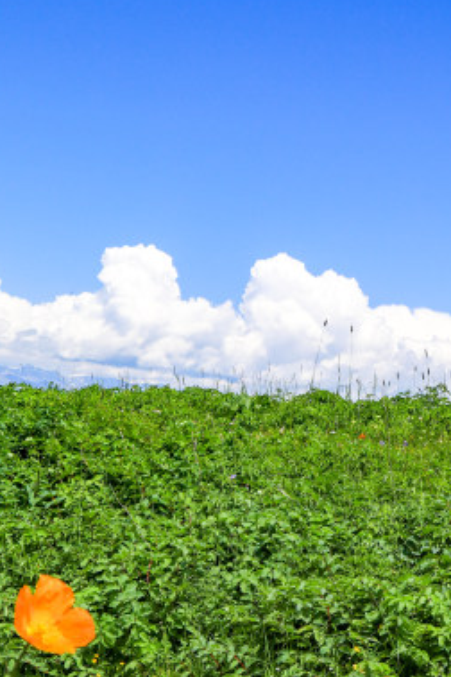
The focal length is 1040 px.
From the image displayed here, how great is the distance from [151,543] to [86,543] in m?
0.52

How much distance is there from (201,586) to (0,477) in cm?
366

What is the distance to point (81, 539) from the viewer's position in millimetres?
8461

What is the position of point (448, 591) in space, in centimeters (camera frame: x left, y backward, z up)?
(-156, -704, -177)

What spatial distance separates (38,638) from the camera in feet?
6.21

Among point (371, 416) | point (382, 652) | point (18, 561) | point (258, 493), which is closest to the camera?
point (382, 652)

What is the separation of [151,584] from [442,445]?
268 inches

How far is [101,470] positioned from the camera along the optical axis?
413 inches

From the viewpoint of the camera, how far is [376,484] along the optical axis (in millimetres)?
10711

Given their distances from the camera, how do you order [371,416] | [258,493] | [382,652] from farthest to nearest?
[371,416] > [258,493] > [382,652]

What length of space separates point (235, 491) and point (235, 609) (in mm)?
3113

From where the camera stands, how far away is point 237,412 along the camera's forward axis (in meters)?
14.8

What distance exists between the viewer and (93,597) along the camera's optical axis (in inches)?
288

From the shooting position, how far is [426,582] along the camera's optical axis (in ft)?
23.6

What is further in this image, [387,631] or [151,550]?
[151,550]

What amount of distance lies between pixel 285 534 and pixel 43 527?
2.20 meters

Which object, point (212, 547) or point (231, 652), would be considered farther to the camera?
point (212, 547)

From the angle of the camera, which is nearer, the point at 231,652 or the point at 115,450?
the point at 231,652

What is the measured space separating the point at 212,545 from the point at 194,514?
0.88 metres

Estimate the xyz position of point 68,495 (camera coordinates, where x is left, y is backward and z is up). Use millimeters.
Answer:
(1479, -9756, -1489)

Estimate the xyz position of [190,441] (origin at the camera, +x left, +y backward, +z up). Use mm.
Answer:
(412, -12190, -1227)

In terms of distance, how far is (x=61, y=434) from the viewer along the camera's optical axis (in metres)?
11.7

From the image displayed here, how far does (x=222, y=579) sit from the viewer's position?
24.7 ft
